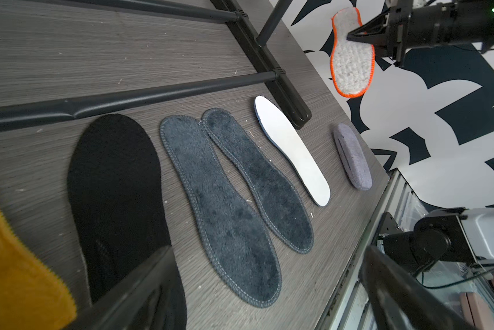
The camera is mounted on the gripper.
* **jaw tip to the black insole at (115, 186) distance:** 17.9 centimetres
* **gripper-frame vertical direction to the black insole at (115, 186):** down
